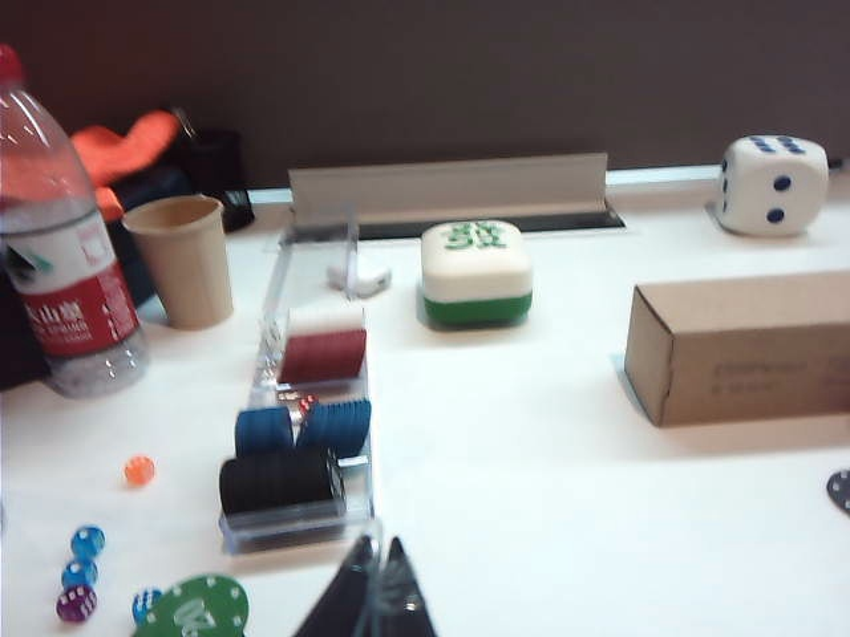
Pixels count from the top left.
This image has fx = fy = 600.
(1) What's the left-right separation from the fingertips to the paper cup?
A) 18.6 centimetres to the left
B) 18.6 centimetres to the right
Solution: A) 18.6 centimetres to the left
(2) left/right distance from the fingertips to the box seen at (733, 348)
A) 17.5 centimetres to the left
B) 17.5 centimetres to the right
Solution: B) 17.5 centimetres to the right
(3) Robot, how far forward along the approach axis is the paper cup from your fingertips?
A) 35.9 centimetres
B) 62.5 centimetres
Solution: A) 35.9 centimetres
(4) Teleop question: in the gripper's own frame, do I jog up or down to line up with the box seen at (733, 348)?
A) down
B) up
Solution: A) down
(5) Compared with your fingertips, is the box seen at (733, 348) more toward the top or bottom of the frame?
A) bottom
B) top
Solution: B) top
